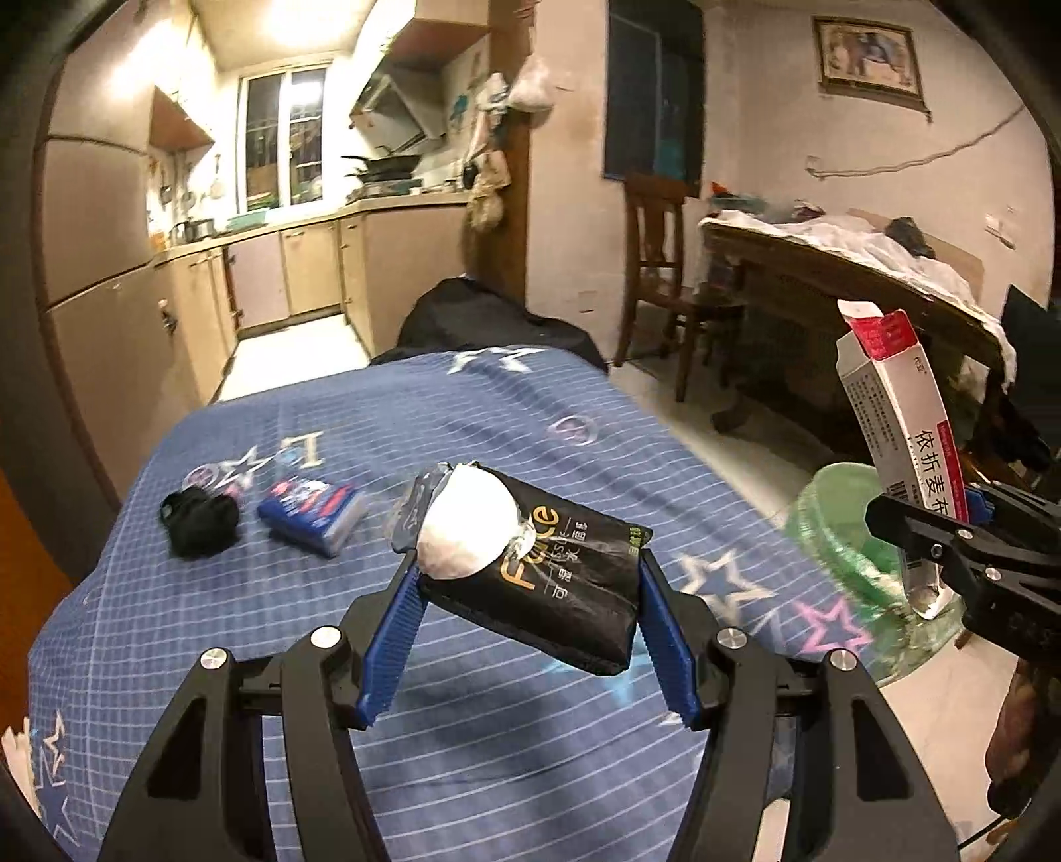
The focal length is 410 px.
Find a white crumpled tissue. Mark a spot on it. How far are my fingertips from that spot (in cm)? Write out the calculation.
Where the fingertips would meet: at (528, 561), depth ≈ 13.1 cm
White crumpled tissue: at (468, 531), depth ≈ 11.0 cm
Forward = object depth - fingertip depth = 11.0 - 13.1 = -2.1 cm
Right of the fingertips ≈ -1.6 cm
Down from the fingertips ≈ -1.4 cm
Straight-line distance = √(forward² + right² + down²) = √((-2.1)² + (-1.6)² + (-1.4)²) = 3.0 cm
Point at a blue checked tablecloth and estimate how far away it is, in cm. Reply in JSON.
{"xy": [453, 729], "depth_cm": 16.7}
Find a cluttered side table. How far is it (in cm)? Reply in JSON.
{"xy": [849, 279], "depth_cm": 61.5}
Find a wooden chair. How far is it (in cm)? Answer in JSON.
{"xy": [664, 286], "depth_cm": 170.3}
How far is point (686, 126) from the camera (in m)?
1.57
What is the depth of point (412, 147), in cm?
188.4
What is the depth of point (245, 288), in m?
2.32
